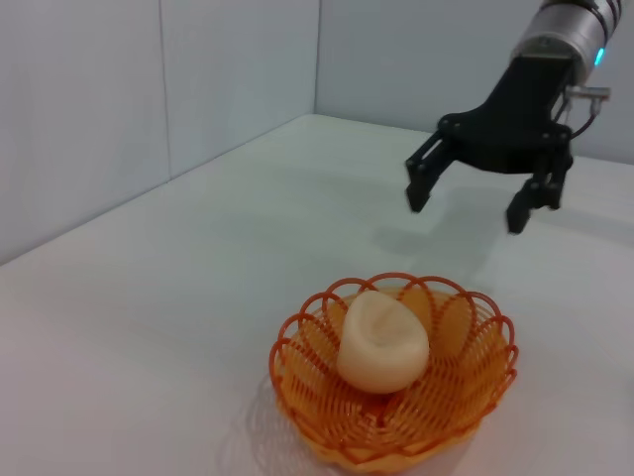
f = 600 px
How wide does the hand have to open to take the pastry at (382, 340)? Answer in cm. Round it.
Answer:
5 centimeters
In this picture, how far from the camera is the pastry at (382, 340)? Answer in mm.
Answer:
346 millimeters
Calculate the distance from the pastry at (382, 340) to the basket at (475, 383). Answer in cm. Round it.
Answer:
6 centimeters
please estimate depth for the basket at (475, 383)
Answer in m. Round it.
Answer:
0.35 meters
